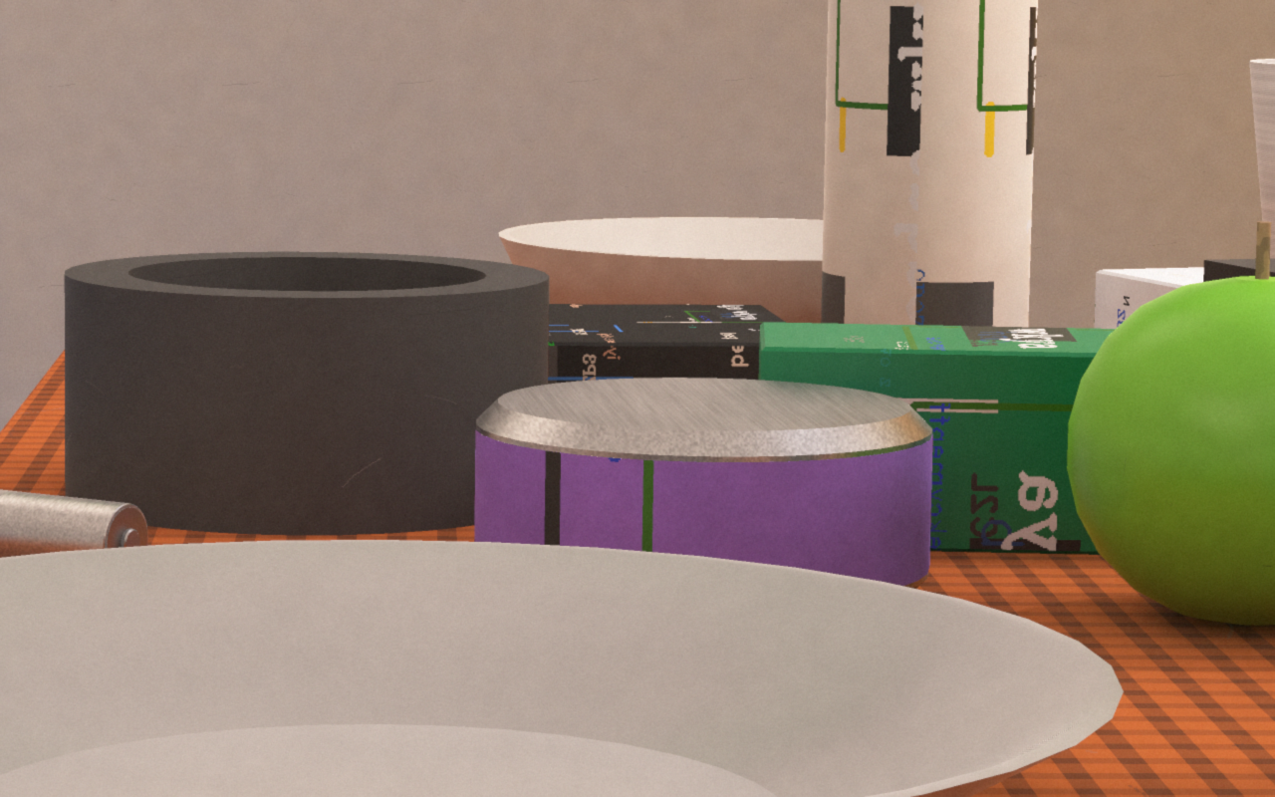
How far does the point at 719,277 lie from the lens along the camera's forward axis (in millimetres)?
1011

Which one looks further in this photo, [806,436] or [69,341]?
[69,341]

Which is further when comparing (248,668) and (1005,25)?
(1005,25)

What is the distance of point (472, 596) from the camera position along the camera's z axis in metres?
0.598

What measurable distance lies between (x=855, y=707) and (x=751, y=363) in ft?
1.063

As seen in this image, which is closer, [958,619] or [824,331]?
[958,619]

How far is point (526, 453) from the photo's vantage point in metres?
0.683

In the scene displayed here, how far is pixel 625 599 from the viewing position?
59.3 cm

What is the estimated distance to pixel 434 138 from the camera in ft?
11.905

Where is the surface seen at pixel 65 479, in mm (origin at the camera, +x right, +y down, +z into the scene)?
(-121, 17, 805)

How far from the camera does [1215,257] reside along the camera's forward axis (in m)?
4.124

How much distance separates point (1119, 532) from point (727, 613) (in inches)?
4.44

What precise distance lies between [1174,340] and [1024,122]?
11.79 inches

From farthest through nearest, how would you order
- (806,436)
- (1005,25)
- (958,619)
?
(1005,25) > (806,436) > (958,619)

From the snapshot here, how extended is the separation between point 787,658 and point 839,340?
206 millimetres

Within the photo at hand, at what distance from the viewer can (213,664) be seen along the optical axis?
58.1 cm

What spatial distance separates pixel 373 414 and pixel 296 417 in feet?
0.051

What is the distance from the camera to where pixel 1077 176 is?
401.7 centimetres

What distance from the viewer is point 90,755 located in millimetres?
547

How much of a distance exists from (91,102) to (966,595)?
2.809 m

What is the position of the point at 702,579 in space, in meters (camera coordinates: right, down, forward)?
(0.010, 0.028, 0.593)

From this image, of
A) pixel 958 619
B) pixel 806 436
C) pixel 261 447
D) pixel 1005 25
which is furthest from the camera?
pixel 1005 25

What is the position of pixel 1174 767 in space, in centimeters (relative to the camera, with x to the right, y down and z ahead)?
(8.0, 5.5, 57.0)
